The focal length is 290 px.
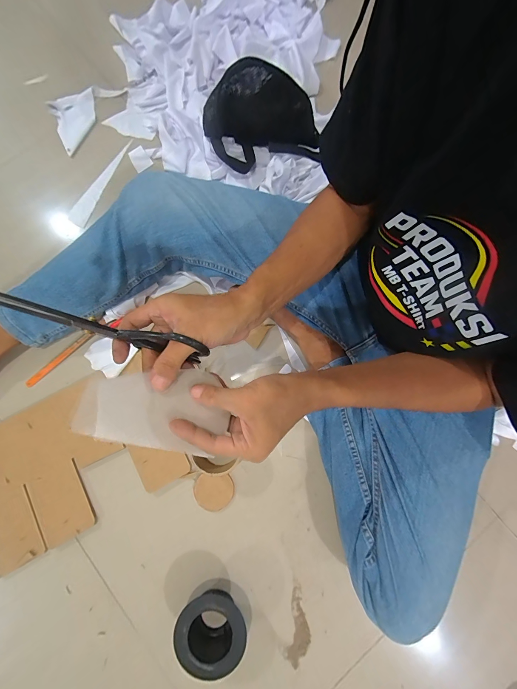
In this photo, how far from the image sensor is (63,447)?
52.5cm

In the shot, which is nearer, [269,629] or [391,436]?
[391,436]

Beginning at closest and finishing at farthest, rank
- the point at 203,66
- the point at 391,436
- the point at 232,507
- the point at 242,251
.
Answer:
the point at 391,436, the point at 242,251, the point at 232,507, the point at 203,66

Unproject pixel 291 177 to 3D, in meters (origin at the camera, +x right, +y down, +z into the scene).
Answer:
(0.069, -0.343, 0.590)

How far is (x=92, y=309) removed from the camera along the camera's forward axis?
0.526 meters

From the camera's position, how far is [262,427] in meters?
0.275

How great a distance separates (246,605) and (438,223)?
2.083 ft

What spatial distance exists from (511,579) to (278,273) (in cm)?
69.0

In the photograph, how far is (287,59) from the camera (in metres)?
0.655

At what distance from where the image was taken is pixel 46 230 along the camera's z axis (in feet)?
2.322

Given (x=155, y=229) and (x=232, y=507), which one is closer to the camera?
(x=155, y=229)

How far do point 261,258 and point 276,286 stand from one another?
0.534 feet

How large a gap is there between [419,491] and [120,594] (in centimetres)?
52.1

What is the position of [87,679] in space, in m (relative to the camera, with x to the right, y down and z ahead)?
(-0.280, 0.551, 0.470)

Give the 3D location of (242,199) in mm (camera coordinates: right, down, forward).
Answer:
(-26, -232, 460)

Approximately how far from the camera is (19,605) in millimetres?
488

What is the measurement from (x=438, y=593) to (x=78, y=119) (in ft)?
3.634

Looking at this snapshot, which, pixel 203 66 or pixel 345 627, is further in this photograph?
pixel 203 66

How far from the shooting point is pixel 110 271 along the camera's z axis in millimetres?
494

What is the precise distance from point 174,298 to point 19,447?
0.483 metres

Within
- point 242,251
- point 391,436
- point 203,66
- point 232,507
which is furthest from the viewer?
point 203,66

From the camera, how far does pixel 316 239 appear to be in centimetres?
35.8

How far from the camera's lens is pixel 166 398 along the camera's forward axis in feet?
0.982
